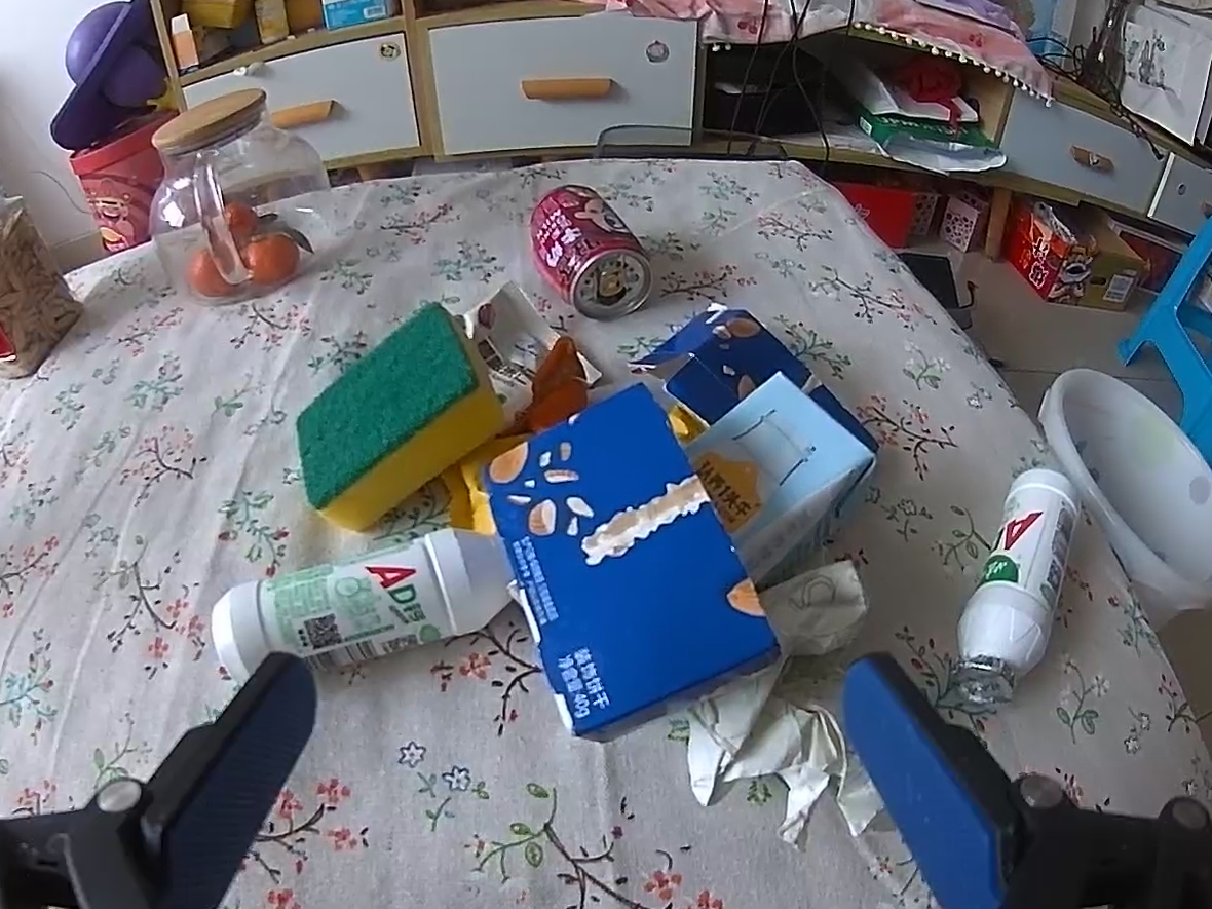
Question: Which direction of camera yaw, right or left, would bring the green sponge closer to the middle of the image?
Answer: left

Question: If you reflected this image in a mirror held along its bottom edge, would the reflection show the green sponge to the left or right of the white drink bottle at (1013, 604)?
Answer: left

